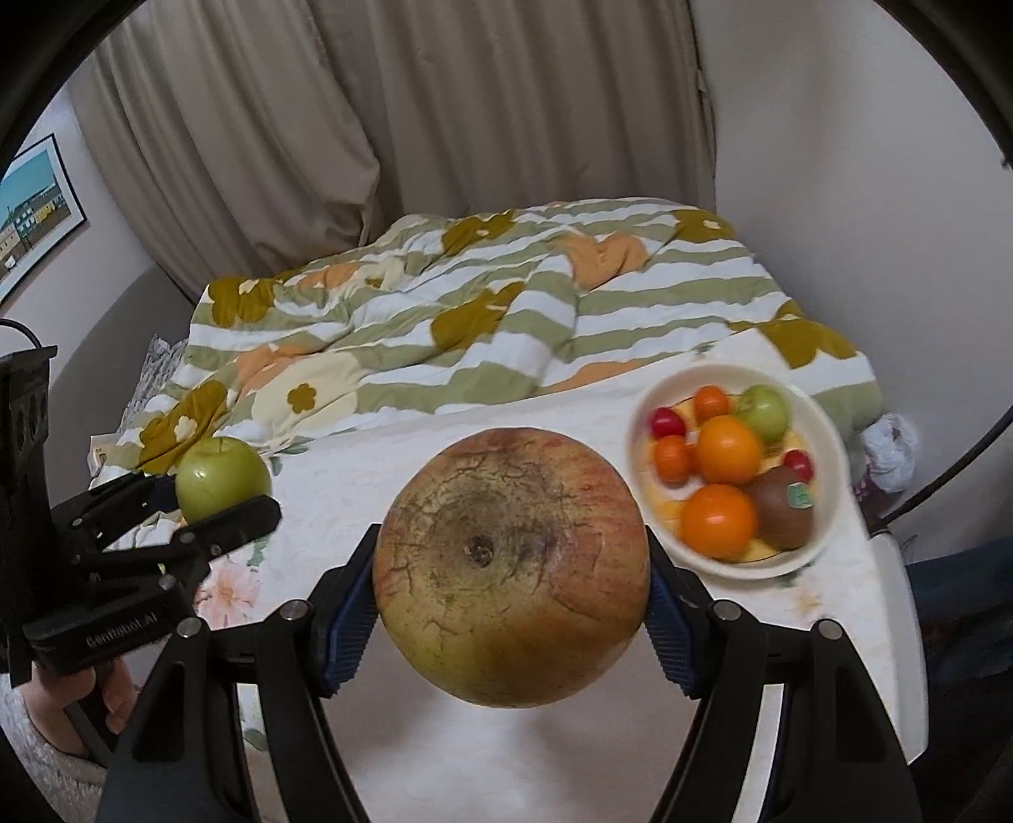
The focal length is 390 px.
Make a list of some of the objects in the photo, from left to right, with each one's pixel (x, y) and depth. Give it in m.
- striped floral blanket: [436, 315]; 0.769 m
- small red fruit: [664, 421]; 0.298 m
- orange fruit: [672, 459]; 0.272 m
- orange fruit: [710, 402]; 0.292 m
- orange fruit: [719, 521]; 0.215 m
- orange fruit: [727, 451]; 0.241 m
- brown kiwi: [783, 502]; 0.215 m
- small red fruit: [798, 460]; 0.244 m
- white bowl: [824, 444]; 0.250 m

